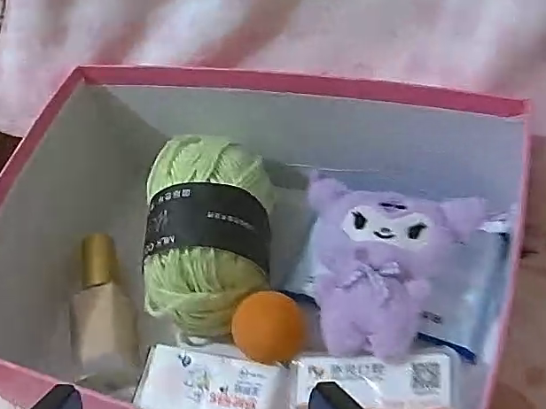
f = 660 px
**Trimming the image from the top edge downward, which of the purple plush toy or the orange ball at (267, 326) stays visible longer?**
the orange ball

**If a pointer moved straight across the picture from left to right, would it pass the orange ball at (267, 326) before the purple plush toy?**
yes

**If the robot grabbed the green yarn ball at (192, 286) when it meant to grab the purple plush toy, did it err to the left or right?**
left

